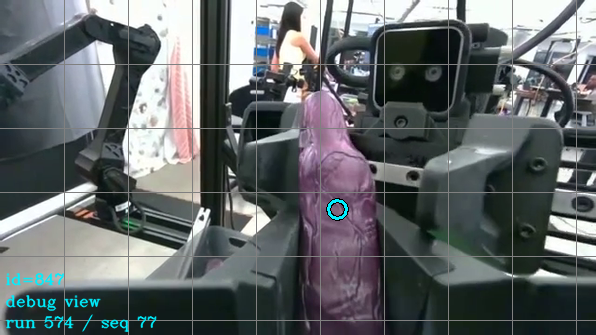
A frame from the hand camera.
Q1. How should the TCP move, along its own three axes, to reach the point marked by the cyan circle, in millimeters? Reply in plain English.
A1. 2 millimetres right, 13 millimetres up and 17 millimetres back in the hand's frame.

